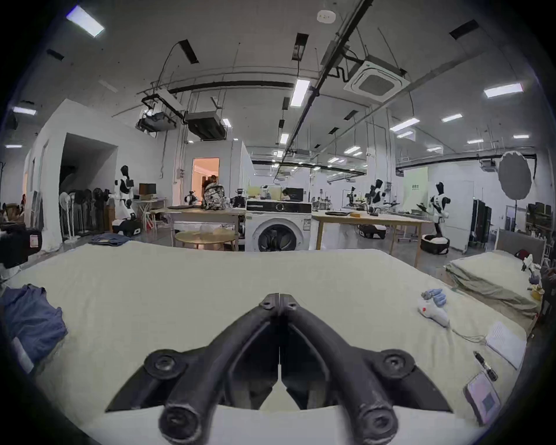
[INFO] camera depth of the point at (276, 244): 1.6 m
[INFO] the point at (166, 286) distance from viewpoint: 0.5 m
[INFO] distance the point at (166, 286) to the point at (276, 244): 1.1 m
